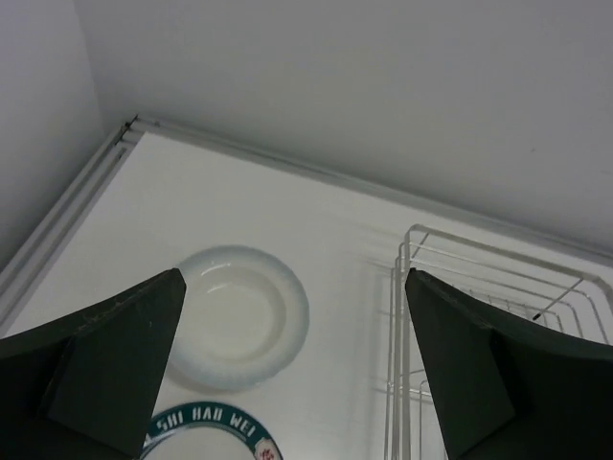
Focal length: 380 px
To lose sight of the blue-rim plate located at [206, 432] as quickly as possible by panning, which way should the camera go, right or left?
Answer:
Right.
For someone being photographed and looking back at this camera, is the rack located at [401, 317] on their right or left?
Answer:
Left.
